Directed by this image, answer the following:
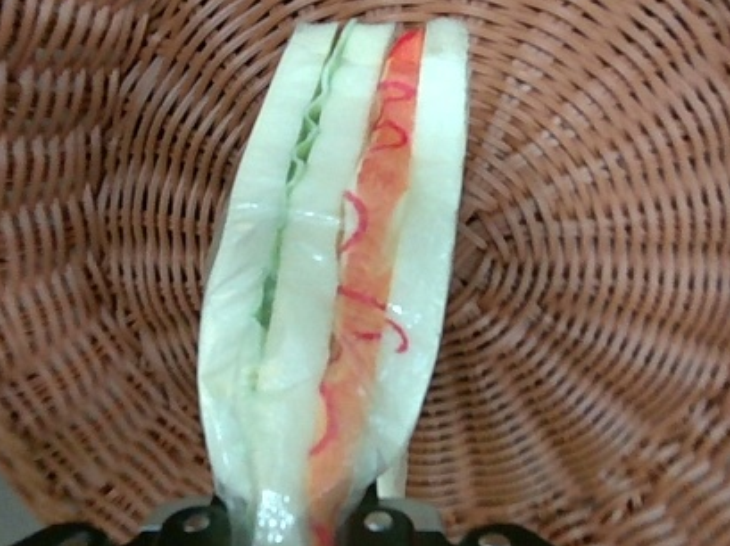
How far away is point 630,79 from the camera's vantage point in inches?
7.90

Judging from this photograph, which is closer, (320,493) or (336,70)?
(320,493)

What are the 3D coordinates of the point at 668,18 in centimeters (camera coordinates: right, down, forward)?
(8.7, -7.3, 19.6)

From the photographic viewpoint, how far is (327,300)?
0.140 m

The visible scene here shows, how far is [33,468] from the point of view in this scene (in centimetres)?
21.6

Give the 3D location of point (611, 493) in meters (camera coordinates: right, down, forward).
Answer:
(0.085, 0.076, 0.241)

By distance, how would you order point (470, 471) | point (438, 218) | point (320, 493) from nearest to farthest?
point (320, 493) → point (438, 218) → point (470, 471)

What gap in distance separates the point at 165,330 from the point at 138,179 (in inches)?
2.11

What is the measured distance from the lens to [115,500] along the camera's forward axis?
0.761 ft

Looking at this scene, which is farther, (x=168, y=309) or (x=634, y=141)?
(x=168, y=309)

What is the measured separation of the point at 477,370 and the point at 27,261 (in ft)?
0.492

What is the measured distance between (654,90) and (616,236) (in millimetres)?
45

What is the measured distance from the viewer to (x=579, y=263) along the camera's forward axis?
0.223 metres

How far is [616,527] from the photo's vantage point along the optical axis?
0.776 ft

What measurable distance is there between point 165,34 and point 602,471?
0.206 meters

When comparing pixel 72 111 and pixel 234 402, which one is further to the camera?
pixel 72 111

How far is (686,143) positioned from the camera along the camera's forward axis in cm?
20.4

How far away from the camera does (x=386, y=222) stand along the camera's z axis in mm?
147

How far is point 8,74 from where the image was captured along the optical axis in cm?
18.9

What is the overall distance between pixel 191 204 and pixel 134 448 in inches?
3.44

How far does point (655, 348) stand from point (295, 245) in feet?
0.459

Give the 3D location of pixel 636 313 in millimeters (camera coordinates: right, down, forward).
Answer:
(87, 13, 222)

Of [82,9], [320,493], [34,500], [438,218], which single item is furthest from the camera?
[34,500]
